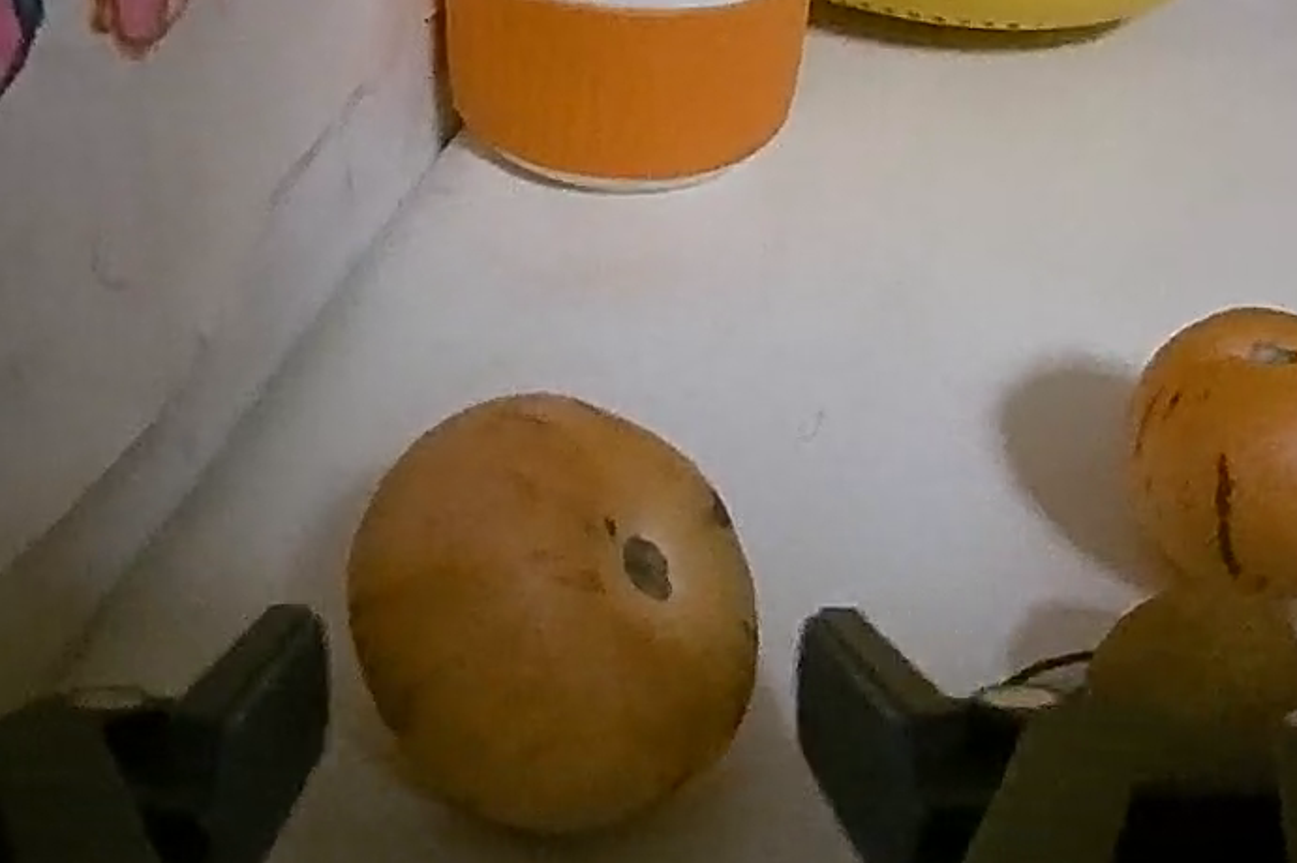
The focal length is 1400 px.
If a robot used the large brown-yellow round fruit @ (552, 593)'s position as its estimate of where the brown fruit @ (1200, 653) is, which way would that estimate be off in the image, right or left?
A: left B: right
A
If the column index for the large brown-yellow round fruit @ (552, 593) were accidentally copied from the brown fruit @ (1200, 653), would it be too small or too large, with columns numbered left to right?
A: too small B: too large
B
